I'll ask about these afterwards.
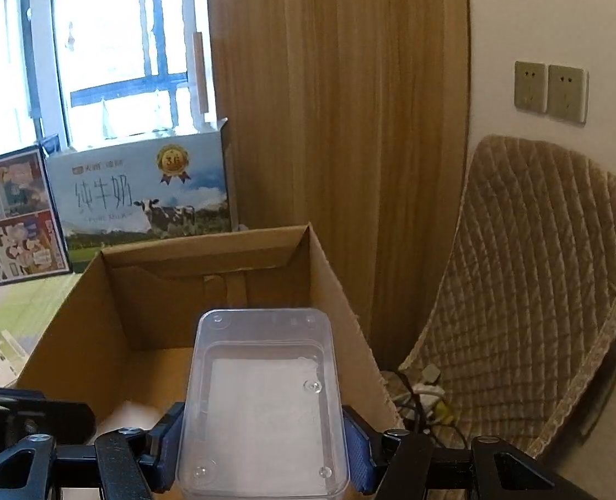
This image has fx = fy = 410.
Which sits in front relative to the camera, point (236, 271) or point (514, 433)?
Point (236, 271)
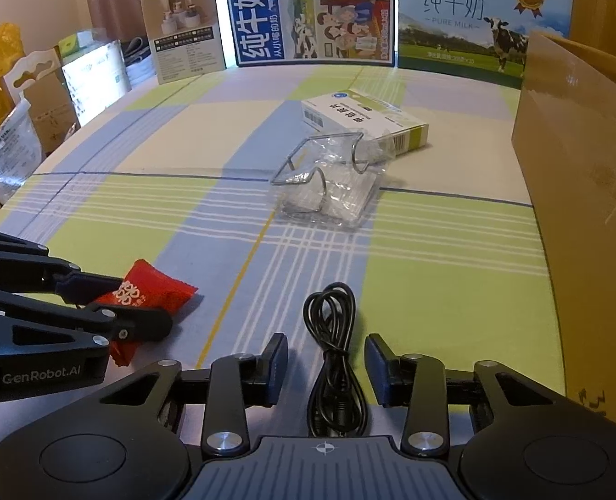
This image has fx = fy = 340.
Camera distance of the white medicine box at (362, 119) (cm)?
30.0 centimeters
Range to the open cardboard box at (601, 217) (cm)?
12.1 centimeters
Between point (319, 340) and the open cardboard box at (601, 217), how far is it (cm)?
15.1 centimeters
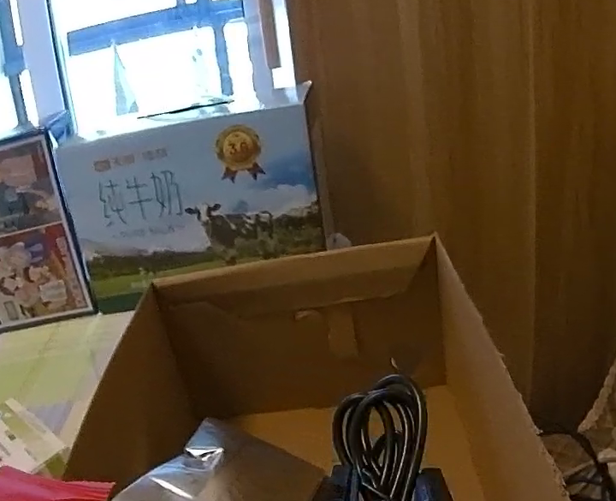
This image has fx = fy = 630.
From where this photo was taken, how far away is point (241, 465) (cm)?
32.9 centimeters
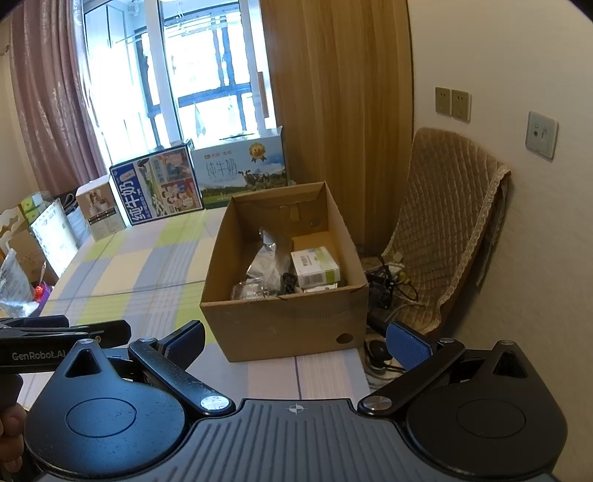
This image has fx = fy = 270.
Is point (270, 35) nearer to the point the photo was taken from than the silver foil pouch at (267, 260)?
No
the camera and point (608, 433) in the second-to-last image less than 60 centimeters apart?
No
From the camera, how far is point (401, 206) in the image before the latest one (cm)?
82.6 centimeters
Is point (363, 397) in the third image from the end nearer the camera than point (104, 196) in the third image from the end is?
Yes
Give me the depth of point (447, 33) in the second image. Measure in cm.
41.6 centimeters
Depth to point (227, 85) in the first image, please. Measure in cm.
65.7 centimeters
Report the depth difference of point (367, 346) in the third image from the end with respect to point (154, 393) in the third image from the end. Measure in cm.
5.7 centimeters
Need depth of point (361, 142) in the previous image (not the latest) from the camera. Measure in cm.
78.9 centimeters
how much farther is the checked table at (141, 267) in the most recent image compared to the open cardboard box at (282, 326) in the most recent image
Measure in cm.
29.1 centimeters
